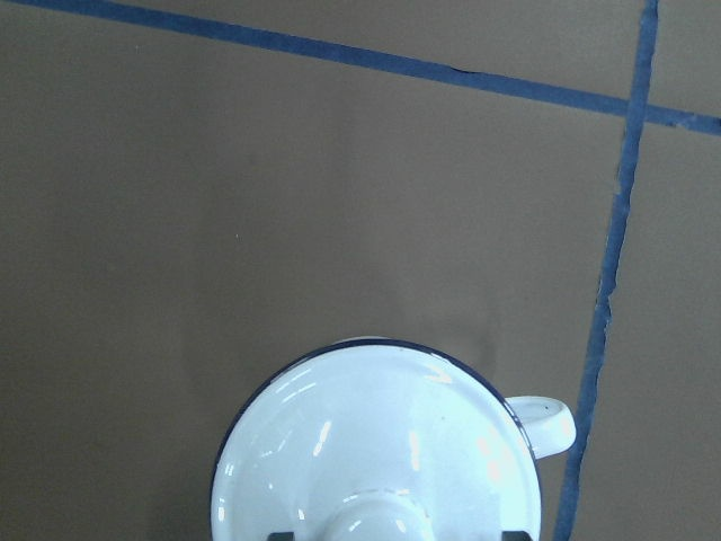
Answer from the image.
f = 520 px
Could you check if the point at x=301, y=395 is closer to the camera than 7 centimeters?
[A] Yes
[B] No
[B]

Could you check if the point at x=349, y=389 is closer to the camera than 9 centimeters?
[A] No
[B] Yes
[A]

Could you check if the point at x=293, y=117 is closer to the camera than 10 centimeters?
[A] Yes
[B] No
[B]

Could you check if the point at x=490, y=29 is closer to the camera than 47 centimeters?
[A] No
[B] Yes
[B]

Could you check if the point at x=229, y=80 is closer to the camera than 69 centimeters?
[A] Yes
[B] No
[A]

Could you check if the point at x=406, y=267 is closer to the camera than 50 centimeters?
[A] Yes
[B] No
[A]

